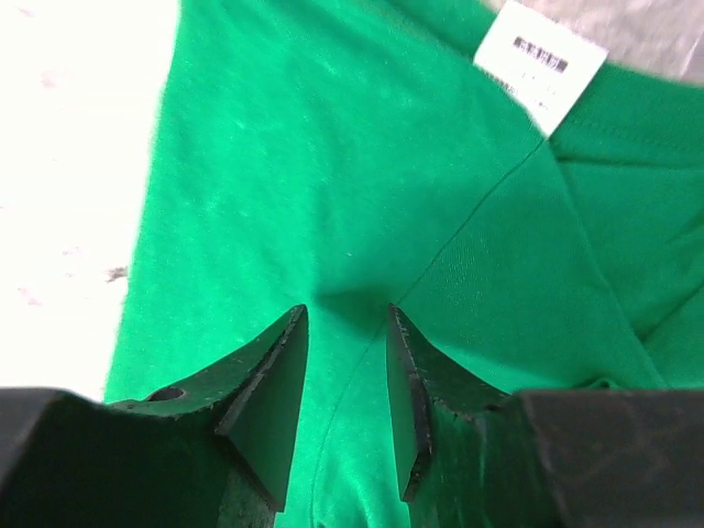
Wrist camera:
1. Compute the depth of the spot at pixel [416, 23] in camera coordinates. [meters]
0.122 m
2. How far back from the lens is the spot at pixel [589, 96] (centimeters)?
12.1 cm
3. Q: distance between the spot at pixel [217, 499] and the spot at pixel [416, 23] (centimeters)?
12.5 cm
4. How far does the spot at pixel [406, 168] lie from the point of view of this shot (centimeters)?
13.7 cm
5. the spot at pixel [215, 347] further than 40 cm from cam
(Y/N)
N
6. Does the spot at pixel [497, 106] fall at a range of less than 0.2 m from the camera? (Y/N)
Y
